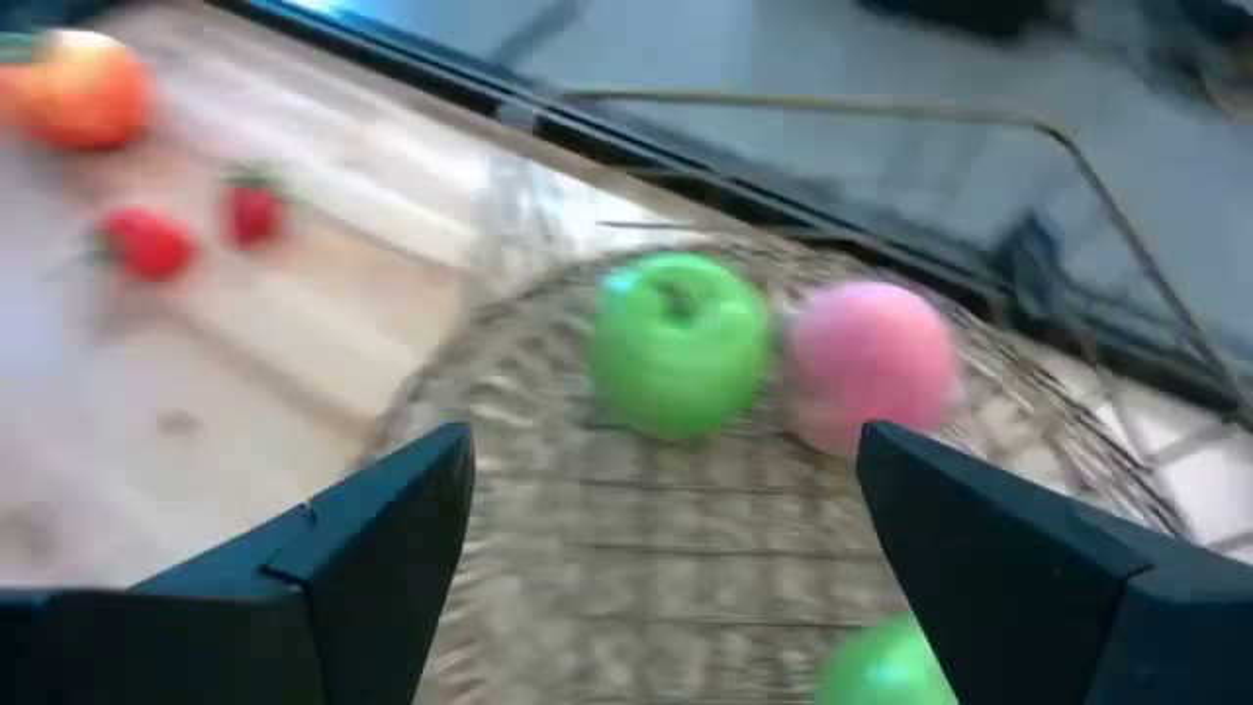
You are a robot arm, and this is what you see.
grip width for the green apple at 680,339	0.072 metres
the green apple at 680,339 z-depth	0.250 metres
